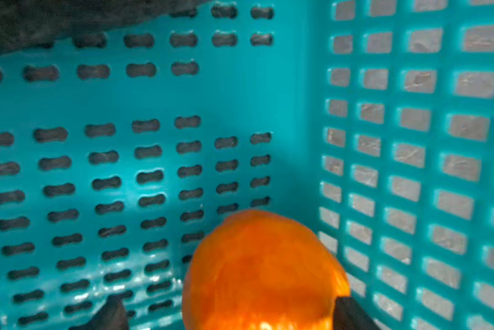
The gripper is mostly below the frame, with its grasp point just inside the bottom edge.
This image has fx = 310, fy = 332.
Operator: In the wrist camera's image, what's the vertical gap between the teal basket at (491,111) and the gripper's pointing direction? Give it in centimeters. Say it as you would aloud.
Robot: Up by six centimetres.
